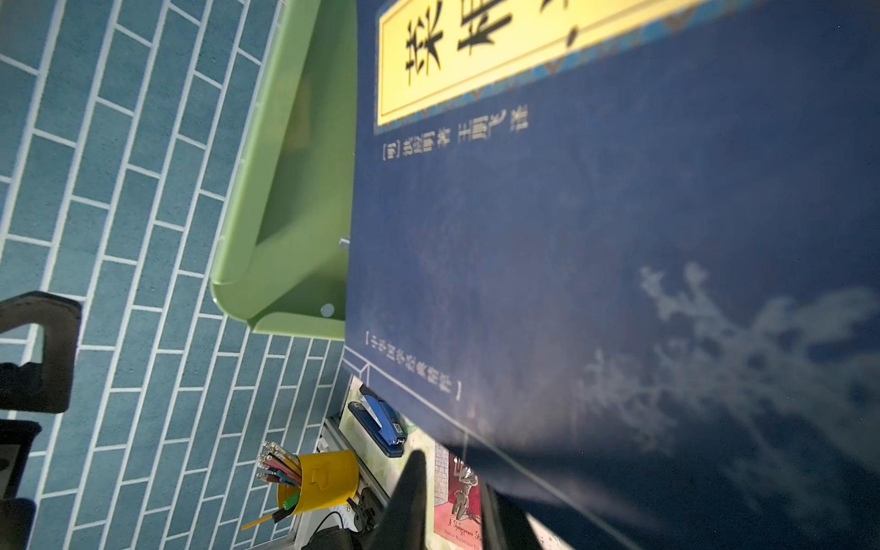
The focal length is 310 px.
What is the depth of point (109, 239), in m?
0.440
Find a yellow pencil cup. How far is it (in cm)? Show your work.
Position in the image: (331, 472)
Edges: (302, 484), (358, 478)
Apparent span = sqrt((358 - 302)^2 + (484 - 478)^2) = 56 px
True span: about 10.2 cm
Depth = focal length * true span / apparent span = 310 * 10.2 / 56 = 56.5 cm
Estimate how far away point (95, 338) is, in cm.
45.3
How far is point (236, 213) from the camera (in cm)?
10.5
